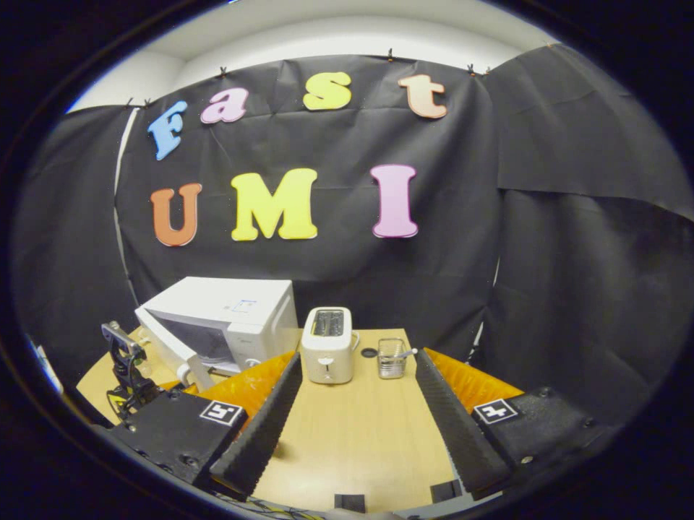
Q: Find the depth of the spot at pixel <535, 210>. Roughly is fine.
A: 60 centimeters.
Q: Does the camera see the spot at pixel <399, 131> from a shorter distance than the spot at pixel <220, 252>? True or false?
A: True.
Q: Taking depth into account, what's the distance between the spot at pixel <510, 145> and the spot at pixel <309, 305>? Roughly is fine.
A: 114 centimeters.
